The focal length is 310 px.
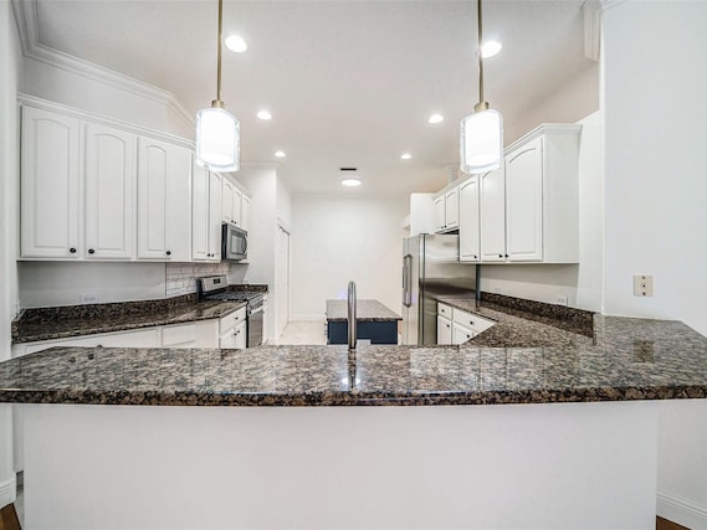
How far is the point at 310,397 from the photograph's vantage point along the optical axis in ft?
2.20

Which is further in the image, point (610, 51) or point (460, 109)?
point (460, 109)

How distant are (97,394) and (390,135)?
3407 millimetres

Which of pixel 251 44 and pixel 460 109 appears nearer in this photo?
pixel 251 44

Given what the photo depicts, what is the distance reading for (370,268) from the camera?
6.51 m

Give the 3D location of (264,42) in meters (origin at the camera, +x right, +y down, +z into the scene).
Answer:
(-0.58, -1.46, 2.03)

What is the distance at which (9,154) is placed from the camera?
1662 mm

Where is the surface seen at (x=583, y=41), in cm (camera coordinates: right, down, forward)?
(148, -144, 192)

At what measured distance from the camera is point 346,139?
140 inches

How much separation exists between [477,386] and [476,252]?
102 inches

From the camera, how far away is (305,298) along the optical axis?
642 centimetres

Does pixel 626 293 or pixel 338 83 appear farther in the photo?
pixel 338 83

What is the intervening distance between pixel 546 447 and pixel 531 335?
0.83 meters

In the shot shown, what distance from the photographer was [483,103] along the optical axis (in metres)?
1.24

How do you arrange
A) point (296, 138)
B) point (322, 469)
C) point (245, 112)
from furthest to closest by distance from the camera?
point (296, 138) > point (245, 112) > point (322, 469)

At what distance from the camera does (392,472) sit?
802mm

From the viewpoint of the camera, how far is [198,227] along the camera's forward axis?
110 inches

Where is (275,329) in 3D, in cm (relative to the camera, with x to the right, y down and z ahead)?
(-118, 98, 469)

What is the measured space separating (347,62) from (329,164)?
2315mm

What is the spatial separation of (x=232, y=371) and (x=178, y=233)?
2185 mm

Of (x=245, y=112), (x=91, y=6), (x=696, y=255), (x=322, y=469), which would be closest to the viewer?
(x=322, y=469)

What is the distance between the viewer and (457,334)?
117 inches

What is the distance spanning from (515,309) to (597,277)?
88cm
